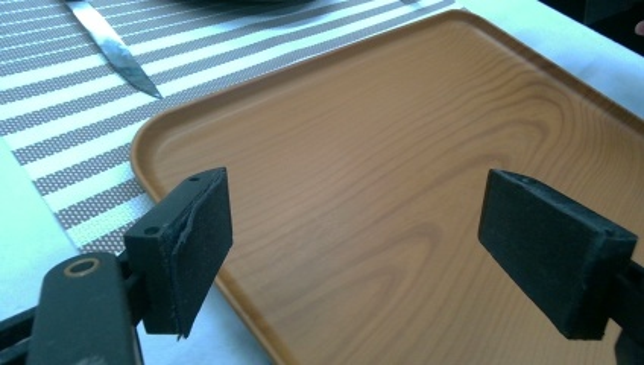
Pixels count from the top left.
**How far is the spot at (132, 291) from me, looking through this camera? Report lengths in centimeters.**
6 centimetres

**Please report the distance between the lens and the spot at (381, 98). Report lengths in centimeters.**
25 centimetres

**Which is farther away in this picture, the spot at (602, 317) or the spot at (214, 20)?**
the spot at (214, 20)

